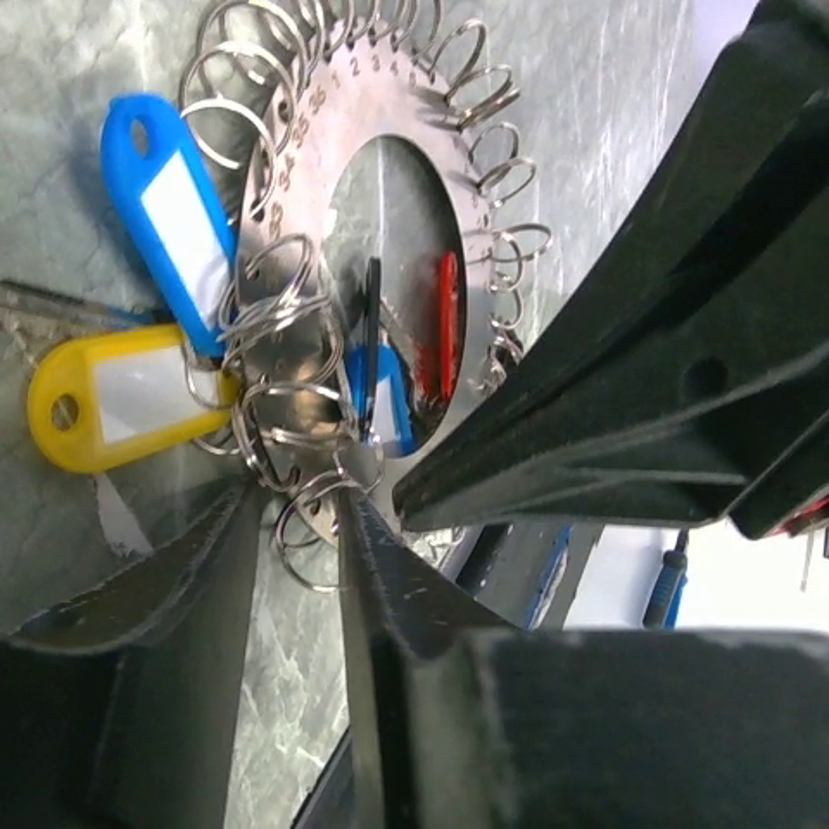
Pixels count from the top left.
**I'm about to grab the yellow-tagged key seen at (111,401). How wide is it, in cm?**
Approximately 2 cm.

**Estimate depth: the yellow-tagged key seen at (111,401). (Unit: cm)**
Maybe 12 cm.

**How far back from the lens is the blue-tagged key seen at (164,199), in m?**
0.11 m or so.

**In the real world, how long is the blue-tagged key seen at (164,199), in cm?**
4 cm or so.

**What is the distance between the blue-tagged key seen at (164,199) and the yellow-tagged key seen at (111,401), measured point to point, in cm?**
The distance is about 3 cm.

